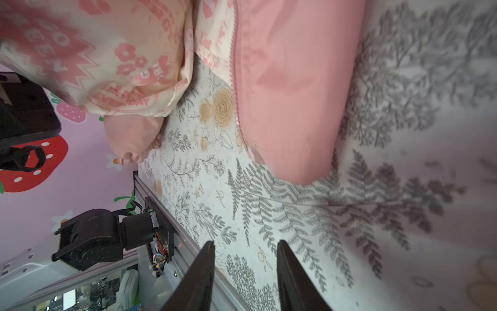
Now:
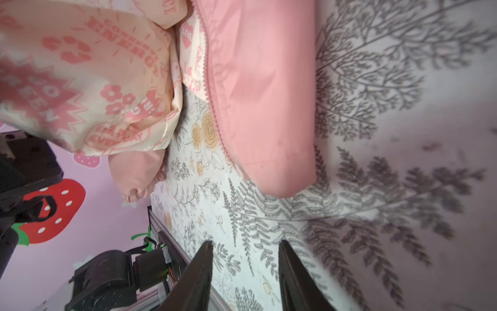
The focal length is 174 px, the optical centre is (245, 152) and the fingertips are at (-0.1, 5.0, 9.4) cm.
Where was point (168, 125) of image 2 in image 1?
[175, 95]
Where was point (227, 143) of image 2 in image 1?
[245, 126]
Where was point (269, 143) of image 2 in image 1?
[296, 136]
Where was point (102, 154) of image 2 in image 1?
[106, 113]
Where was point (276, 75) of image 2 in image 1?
[317, 77]
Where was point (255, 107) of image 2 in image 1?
[285, 99]
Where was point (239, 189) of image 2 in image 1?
[247, 169]
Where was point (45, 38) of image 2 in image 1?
out of view
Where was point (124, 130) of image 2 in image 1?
[129, 92]
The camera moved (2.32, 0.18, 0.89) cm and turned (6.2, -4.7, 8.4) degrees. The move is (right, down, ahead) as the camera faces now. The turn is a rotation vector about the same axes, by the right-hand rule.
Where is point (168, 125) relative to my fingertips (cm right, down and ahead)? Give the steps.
In image 1: (175, 95)
Lens distortion: small
Corrected for the turn = (175, 95) rotated by (-6.2, 4.7, -8.4) degrees = (187, 126)
Parallax in x = 187 − 168 = 19 px
Pixels from centre = 187 − 245 = -58 px
Depth = (focal length × move right − pixels from centre × move ahead) / parallax = (174 × 2.32 − (-58) × 0.89) / 19 = (403.68 − (-51.62)) / 19 = 455.3 / 19 = 24.0 cm
Right of the camera ≈ -10.7 cm
Down from the camera ≈ -3.4 cm
From the fingertips = (right, down, depth) − fingertips = (-10.7, -3.4, 24.0) − (-0.1, 5.0, 9.4) = (-10.6, -8.4, 14.6) cm
Would the fingertips close on that exact spot? no
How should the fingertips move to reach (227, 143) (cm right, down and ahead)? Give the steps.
In image 1: (245, 126)
Lens distortion: small
Corrected for the turn = (245, 126) rotated by (-6.2, 4.7, -8.4) degrees = (257, 144)
Parallax in x = 257 − 227 = 30 px
Pixels from centre = 257 − 245 = 12 px
Depth = (focal length × move right − pixels from centre × move ahead) / parallax = (174 × 2.32 − 12 × 0.89) / 30 = (403.68 − 10.68) / 30 = 393 / 30 = 13.1 cm
Right of the camera = (x − centre x) × depth / focal length = (227 − 245) × 13.1 / 174 = -1.4 cm
Down from the camera = (y − centre y) × depth / focal length = (143 − 152) × 13.1 / 174 = -0.7 cm
From the fingertips = (right, down, depth) − fingertips = (-1.4, -0.7, 13.1) − (-0.1, 5.0, 9.4) = (-1.3, -5.7, 3.7) cm
Would the fingertips close on that exact spot? no
